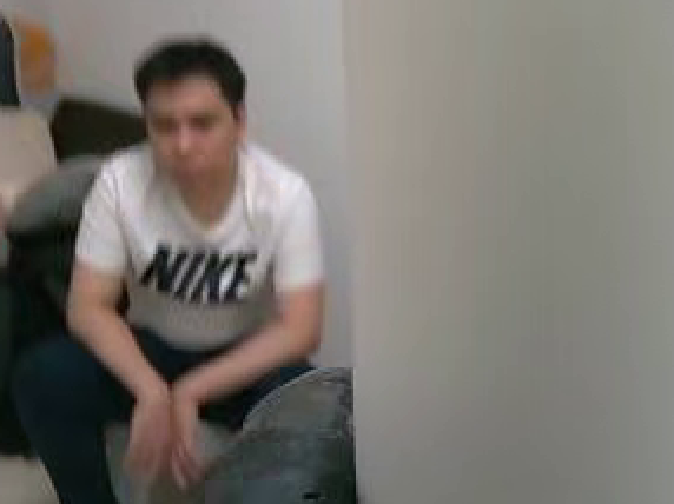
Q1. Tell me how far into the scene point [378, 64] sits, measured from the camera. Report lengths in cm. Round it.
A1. 6

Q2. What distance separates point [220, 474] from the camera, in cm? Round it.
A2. 8

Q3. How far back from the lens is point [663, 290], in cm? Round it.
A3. 6

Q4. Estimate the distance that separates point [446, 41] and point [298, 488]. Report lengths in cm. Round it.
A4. 3

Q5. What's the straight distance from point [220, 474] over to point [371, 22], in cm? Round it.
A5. 4

